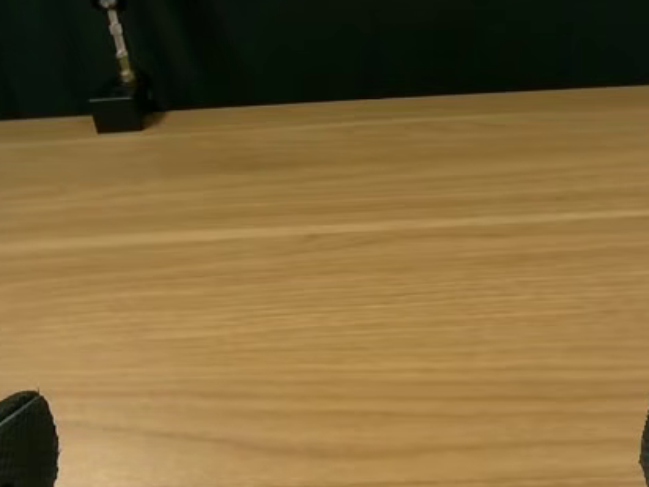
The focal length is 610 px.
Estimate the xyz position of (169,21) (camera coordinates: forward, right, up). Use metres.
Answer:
(0.675, -0.174, 0.250)

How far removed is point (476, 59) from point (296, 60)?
20.4 centimetres

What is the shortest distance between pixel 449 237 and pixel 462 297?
6.0 centimetres

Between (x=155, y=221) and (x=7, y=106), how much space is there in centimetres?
42.2

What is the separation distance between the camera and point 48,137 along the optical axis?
0.58 meters

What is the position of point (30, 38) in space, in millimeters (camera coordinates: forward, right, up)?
(688, -334, 234)

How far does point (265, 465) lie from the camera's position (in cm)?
27.2

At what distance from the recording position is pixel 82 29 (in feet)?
2.22

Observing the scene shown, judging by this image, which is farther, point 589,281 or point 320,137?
point 320,137

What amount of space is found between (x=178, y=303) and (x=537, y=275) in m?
0.21

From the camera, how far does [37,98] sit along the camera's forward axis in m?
0.73

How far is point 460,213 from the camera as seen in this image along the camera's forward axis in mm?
423

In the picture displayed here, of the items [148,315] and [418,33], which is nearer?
[148,315]

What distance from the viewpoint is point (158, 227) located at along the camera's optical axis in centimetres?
43.8

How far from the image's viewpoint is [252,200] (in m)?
0.46

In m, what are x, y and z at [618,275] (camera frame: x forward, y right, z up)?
(0.355, 0.173, -0.018)

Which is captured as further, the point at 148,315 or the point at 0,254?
the point at 0,254

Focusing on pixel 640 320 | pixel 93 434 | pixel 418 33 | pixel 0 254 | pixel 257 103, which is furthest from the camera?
pixel 257 103

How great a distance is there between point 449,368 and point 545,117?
12.69 inches

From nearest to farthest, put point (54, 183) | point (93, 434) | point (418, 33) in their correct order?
point (93, 434) → point (54, 183) → point (418, 33)

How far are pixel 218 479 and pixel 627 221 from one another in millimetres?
301

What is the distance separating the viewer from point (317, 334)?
1.102ft

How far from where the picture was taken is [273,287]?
0.37 m
